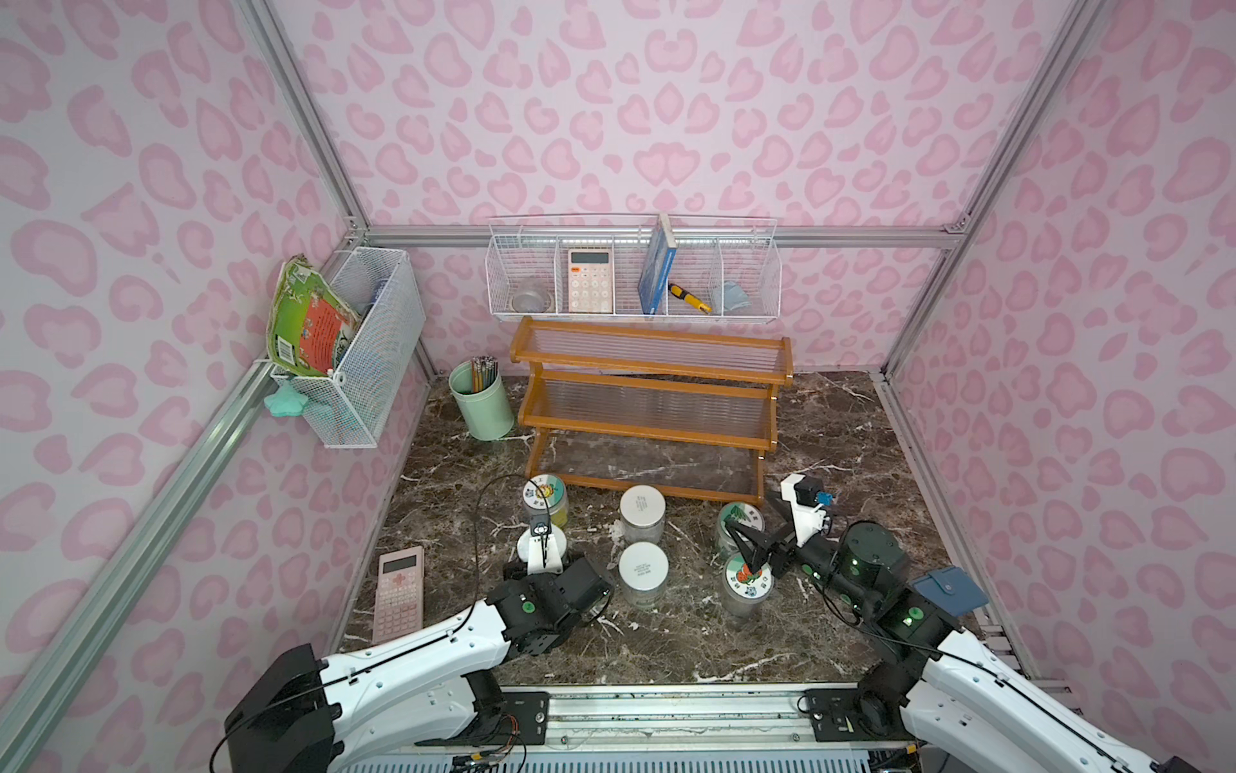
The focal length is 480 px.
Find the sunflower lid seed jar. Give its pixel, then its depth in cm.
(543, 494), 91.2 cm
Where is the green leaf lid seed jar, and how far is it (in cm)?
(743, 512), 88.2 cm
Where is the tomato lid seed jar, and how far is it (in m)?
(746, 592), 0.789 m
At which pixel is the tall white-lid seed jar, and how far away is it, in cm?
(642, 508), 87.8 cm
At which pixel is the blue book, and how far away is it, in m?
(656, 267), 0.899 m
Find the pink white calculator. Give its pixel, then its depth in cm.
(591, 271), 95.6 cm
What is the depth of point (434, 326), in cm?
116.7
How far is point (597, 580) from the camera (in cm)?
63.1
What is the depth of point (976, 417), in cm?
98.1
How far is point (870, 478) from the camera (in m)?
1.03
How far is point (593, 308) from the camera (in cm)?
96.7
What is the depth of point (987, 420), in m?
0.95
